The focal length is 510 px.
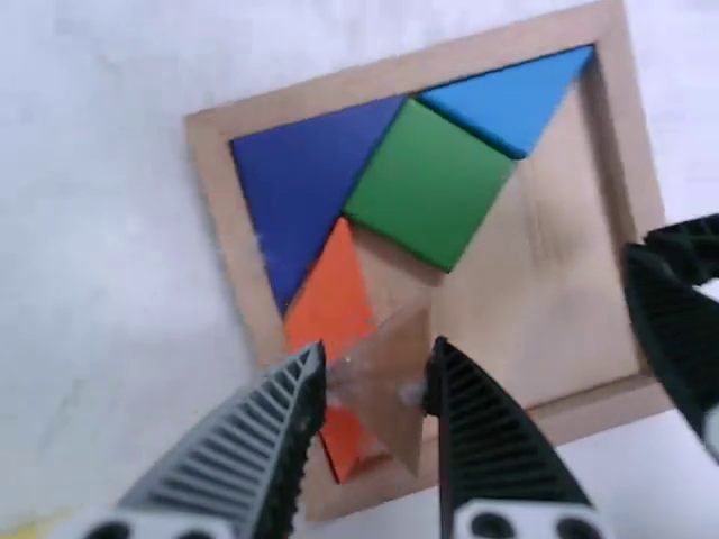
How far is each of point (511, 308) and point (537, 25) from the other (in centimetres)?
8.3

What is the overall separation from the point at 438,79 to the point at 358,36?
0.091 ft

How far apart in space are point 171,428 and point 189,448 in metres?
0.074

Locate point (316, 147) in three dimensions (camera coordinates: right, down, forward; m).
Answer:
(-0.012, -0.035, 0.143)

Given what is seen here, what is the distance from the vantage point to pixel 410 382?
120 millimetres

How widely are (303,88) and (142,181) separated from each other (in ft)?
0.180

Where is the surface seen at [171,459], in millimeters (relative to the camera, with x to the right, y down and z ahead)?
(-32, 33, 87)

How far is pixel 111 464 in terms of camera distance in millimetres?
156

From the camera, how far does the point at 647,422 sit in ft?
0.531

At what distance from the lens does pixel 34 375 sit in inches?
6.01

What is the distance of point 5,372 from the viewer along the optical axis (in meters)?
0.152

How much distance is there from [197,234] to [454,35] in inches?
3.80

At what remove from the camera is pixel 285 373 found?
11.0 cm

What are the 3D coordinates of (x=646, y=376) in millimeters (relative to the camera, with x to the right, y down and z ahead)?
(90, 34, 161)

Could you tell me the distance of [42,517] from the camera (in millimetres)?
157

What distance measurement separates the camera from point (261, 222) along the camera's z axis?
0.472ft

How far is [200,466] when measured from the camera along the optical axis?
0.283ft

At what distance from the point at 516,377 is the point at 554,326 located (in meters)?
0.020
